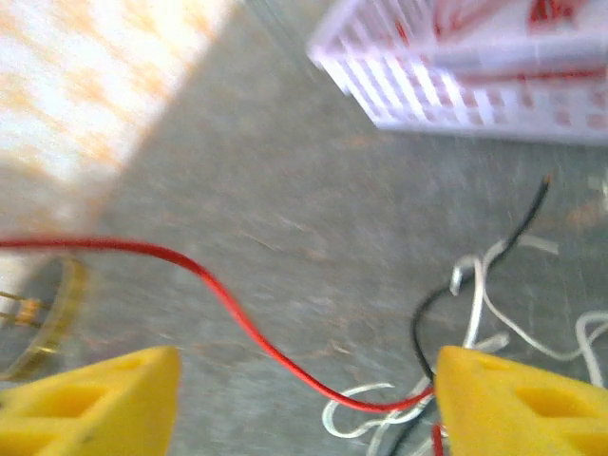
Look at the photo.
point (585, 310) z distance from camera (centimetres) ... 16.6
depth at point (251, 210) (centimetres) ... 33.5
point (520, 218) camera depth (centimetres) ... 20.1
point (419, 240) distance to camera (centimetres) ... 22.8
